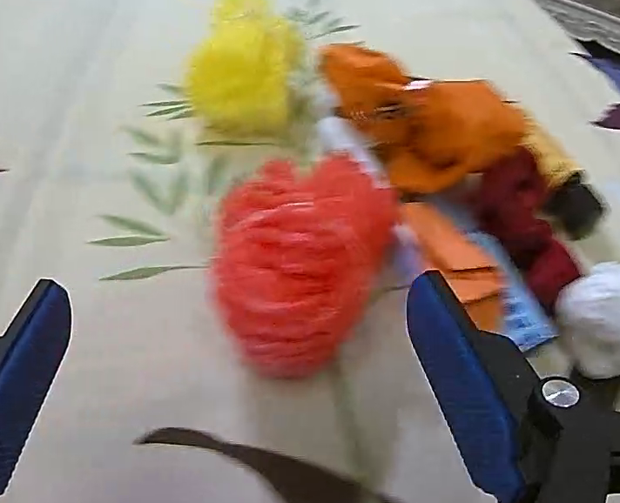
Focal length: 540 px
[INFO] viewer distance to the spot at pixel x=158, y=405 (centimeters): 16.1
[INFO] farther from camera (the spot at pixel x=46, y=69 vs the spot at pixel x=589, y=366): spot at pixel x=46, y=69
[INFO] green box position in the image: not in view
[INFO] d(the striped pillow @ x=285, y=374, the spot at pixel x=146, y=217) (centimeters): striped pillow not found
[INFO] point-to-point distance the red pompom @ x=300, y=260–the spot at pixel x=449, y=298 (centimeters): 5.1
